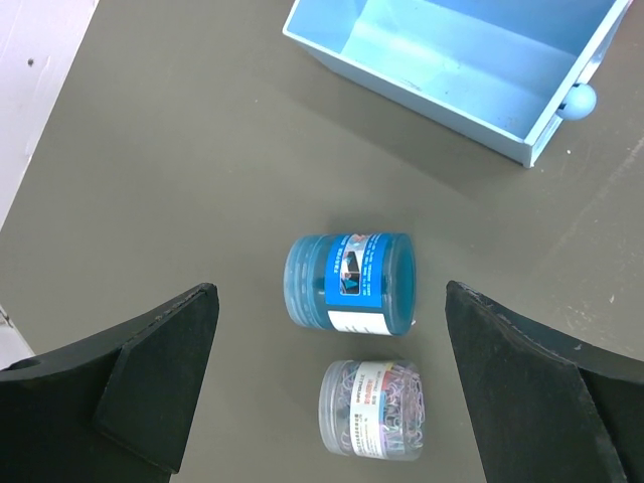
* **the surface at (434,458) compared to the surface at (313,356), nearer:** The surface at (434,458)
* **estimated depth of the surface at (168,361):** 10.6 centimeters
* **range to the surface at (325,40):** 28.0 centimeters
* **the surface at (500,322) distance from viewpoint:** 10.2 centimeters
* **the surface at (90,462) range from camera:** 7.4 centimeters
* **depth at the surface at (473,149):** 26.4 centimeters
